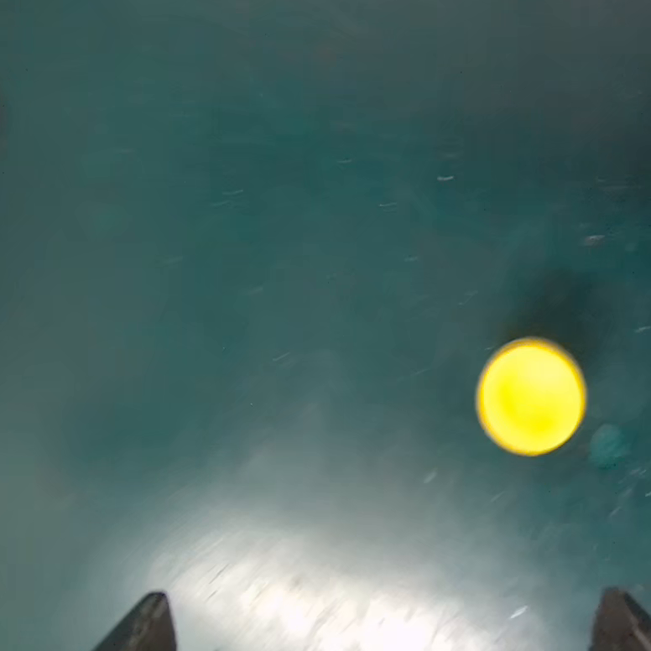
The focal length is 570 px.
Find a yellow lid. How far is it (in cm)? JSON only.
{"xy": [533, 387], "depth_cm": 18.3}
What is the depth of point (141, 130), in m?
0.264
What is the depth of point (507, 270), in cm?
22.4
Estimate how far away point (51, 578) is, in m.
0.272
